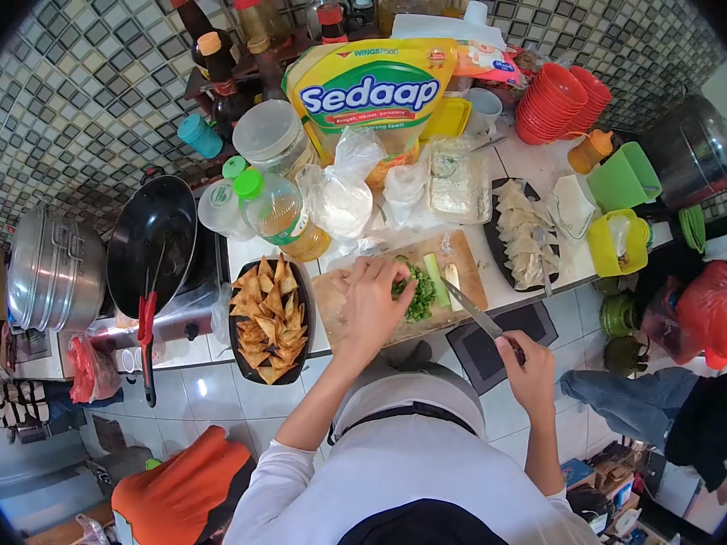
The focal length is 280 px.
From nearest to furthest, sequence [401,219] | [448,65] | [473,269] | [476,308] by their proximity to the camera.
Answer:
[448,65] < [476,308] < [473,269] < [401,219]

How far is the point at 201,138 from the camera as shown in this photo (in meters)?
0.375

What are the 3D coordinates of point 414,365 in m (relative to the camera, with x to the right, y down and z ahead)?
(0.238, 0.431, 1.242)

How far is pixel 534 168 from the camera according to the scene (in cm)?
49.8

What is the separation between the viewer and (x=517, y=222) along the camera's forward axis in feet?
1.482

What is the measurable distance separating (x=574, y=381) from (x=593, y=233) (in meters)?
1.221

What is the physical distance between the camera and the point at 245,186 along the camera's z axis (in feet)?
0.855

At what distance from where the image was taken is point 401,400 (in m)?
0.407

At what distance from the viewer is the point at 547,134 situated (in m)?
0.437

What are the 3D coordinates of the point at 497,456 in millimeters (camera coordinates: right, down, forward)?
(148, 202, 232)

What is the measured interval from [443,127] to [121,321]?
0.965m

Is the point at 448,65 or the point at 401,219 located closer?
the point at 448,65

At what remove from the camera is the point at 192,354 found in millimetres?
663

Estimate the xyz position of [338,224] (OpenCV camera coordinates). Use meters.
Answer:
(-0.037, -0.070, 0.406)

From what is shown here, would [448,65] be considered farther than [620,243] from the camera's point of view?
No

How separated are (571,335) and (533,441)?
1.429 meters

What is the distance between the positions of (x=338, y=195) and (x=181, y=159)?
0.584m

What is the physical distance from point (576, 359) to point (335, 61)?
5.894ft

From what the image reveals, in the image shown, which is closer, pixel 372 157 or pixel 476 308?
pixel 372 157

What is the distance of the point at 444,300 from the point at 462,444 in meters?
0.209

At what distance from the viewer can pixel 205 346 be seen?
0.677 m

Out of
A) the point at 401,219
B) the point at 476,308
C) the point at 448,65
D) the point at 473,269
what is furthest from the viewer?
the point at 401,219

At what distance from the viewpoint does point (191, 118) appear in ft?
1.140
